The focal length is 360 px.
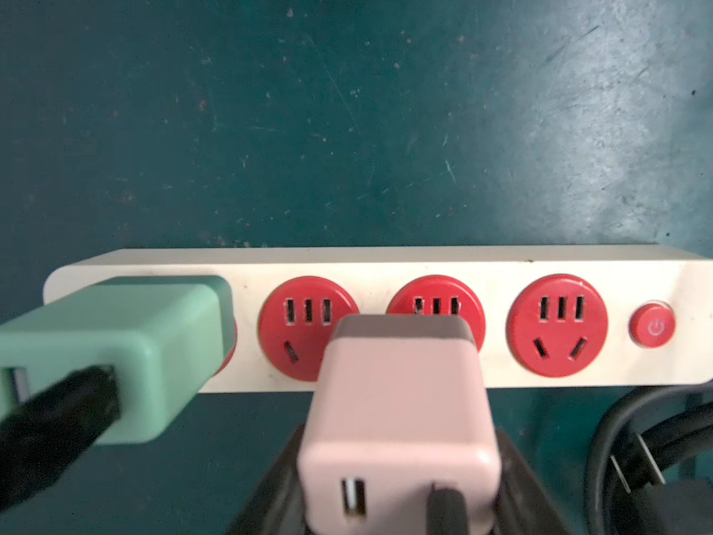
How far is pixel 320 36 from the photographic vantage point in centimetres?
13.8

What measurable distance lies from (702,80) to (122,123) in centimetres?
23.7

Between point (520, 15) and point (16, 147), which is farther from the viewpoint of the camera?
point (16, 147)

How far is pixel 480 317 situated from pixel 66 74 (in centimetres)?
17.8

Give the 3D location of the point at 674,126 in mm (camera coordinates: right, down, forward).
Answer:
(135, -56, 134)

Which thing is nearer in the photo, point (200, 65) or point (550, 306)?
point (550, 306)

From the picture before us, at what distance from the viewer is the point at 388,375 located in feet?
0.274

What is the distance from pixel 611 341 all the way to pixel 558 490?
88mm

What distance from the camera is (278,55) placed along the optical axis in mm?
141

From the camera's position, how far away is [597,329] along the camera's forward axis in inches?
4.83

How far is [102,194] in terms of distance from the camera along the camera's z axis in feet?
0.516

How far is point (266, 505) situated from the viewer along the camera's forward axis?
0.250 feet

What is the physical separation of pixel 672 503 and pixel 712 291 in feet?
0.247

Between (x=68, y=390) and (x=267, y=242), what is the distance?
0.281 feet

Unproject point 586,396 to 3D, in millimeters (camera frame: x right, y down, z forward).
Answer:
(107, 56, 159)

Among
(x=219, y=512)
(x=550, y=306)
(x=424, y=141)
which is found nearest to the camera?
(x=550, y=306)

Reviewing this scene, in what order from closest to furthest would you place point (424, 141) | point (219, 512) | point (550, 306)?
1. point (550, 306)
2. point (424, 141)
3. point (219, 512)

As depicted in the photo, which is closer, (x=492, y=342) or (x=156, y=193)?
(x=492, y=342)

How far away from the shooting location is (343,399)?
0.079 metres

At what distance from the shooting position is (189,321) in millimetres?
105

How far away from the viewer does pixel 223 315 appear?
4.91 inches

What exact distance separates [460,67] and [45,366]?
0.151 m

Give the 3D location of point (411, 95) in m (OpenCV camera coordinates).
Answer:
(0.022, -0.065, 0.140)
